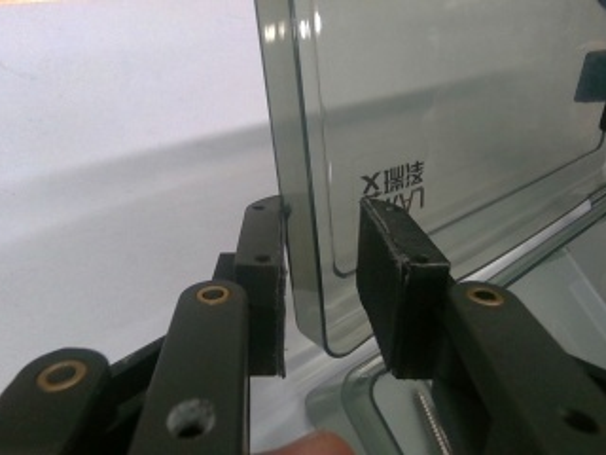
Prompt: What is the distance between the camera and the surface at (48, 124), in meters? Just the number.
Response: 0.13

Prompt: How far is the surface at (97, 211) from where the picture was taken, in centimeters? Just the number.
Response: 13

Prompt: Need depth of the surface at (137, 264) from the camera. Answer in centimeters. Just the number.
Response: 13

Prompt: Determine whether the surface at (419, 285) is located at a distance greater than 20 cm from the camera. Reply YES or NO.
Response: NO

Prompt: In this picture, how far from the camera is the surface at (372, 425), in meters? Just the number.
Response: 0.11

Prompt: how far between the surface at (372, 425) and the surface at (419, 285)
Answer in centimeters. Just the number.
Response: 6

